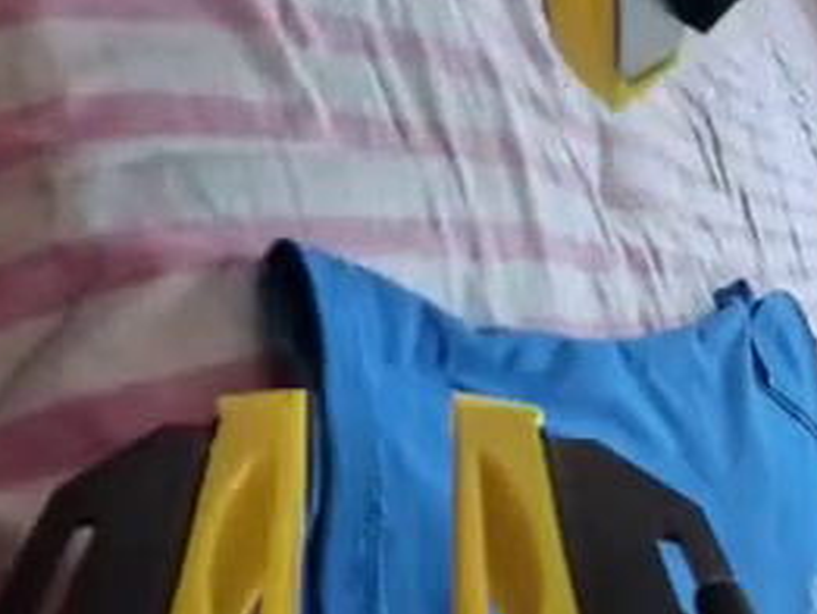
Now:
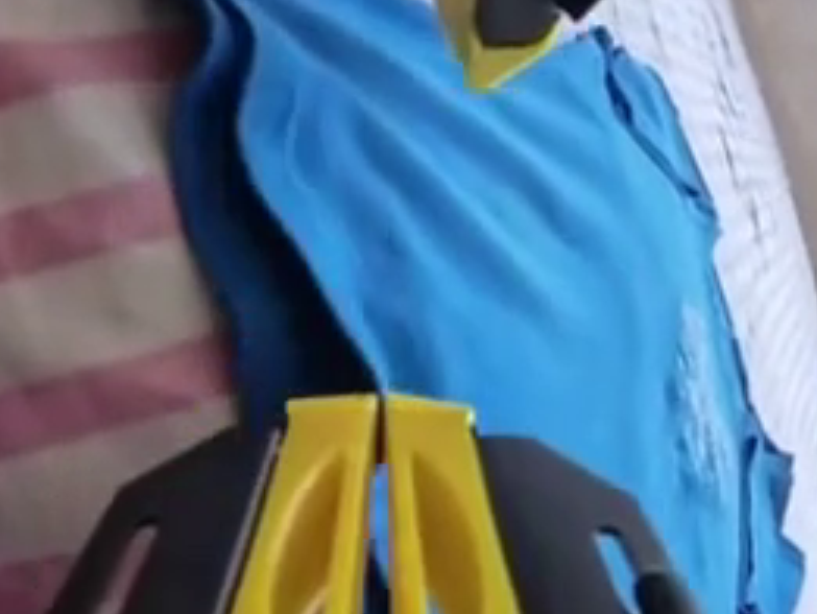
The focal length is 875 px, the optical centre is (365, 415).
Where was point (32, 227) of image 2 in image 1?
out of view
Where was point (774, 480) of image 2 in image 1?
out of view
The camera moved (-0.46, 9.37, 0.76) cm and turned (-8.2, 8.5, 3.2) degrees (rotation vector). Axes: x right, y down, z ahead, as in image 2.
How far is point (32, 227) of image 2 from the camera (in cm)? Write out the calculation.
Match in image 1: out of view, so can't triangulate
Depth ≈ 19.2 cm
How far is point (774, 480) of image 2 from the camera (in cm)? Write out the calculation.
Match in image 1: out of view, so can't triangulate
Depth ≈ 86.8 cm
